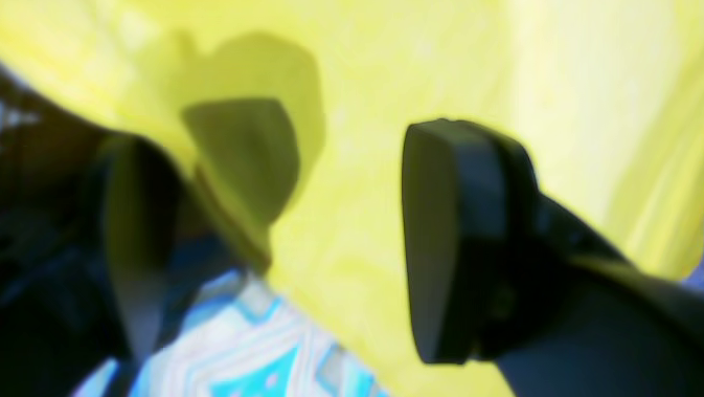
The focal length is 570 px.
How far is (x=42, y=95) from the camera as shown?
9.5 centimetres

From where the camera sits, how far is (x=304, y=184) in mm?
146

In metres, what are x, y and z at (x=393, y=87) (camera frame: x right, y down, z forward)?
(0.010, -0.028, 0.147)

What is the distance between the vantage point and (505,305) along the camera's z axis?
0.295 feet

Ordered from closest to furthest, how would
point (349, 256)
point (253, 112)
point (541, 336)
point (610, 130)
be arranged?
point (541, 336) → point (253, 112) → point (349, 256) → point (610, 130)

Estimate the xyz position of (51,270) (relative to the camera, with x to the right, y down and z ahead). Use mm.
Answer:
(-41, 10, 74)

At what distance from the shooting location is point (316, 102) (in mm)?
133

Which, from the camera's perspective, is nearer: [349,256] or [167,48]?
[167,48]

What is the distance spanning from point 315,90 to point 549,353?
7.5 cm

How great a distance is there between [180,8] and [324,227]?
0.231 feet

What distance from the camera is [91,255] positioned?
7.6 cm

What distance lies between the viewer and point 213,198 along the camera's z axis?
123 millimetres

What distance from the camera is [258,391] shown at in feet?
0.503

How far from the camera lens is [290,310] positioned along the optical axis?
0.155 metres

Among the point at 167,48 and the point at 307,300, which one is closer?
the point at 167,48

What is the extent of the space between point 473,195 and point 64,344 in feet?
0.211

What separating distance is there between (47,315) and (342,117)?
0.275 feet

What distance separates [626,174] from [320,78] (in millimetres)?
222

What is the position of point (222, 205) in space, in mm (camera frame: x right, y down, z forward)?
(-30, 2, 127)

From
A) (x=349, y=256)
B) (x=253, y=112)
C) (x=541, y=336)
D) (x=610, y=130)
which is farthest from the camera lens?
(x=610, y=130)

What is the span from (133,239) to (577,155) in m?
0.203

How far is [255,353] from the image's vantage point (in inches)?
5.88
